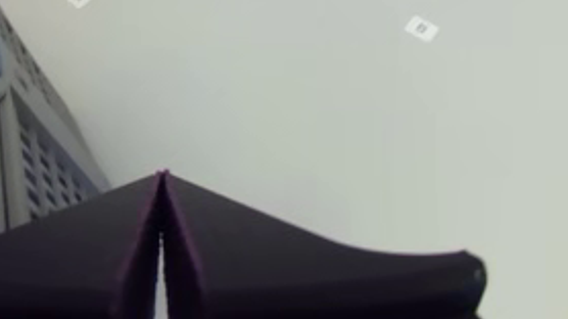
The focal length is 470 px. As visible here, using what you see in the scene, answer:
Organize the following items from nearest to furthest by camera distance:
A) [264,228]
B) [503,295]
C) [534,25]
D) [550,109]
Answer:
1. [264,228]
2. [503,295]
3. [550,109]
4. [534,25]

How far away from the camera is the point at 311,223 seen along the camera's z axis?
21.7 cm

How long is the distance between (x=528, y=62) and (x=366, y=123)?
0.365ft

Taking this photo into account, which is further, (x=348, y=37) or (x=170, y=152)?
(x=348, y=37)

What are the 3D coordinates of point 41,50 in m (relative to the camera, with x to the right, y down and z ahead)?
(-0.160, -0.070, 0.273)

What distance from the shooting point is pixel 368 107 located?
24.3 centimetres

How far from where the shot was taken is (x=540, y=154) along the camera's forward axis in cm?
22.4

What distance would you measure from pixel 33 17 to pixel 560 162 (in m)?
0.355

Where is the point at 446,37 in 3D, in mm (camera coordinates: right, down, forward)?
(99, -66, 260)

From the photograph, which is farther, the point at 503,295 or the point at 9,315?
the point at 503,295

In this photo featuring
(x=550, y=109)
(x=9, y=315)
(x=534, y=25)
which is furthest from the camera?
(x=534, y=25)

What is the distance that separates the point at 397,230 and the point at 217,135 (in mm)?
103

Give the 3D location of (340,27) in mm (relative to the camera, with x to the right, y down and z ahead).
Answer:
(35, -76, 267)

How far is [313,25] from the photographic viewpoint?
269mm

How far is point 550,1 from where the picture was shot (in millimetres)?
267

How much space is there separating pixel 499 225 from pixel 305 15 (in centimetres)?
16.5

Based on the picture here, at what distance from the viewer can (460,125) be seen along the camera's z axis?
235mm

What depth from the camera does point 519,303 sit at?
0.632ft

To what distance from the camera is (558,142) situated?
226 millimetres

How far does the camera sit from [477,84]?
24.4 cm

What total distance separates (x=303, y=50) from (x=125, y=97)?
0.106 m

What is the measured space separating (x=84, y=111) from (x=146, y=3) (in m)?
0.089

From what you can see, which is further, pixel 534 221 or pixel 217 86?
pixel 217 86
